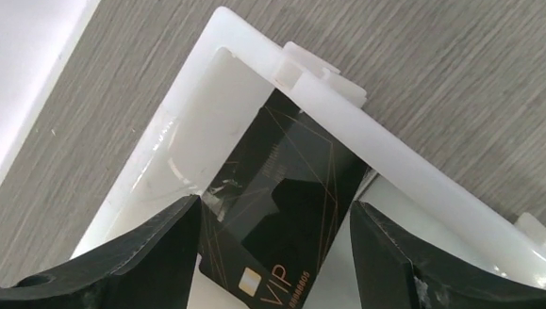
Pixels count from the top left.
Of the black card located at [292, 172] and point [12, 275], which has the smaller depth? The black card located at [292, 172]
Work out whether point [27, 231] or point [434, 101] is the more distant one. Point [27, 231]
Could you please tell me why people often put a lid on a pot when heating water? A lid traps heat, so the water boils faster.
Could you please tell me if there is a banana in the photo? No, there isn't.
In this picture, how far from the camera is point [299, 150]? Approximately 6.8 in
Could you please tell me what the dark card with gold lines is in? A white plastic container.
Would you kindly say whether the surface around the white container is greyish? Yes, it is.
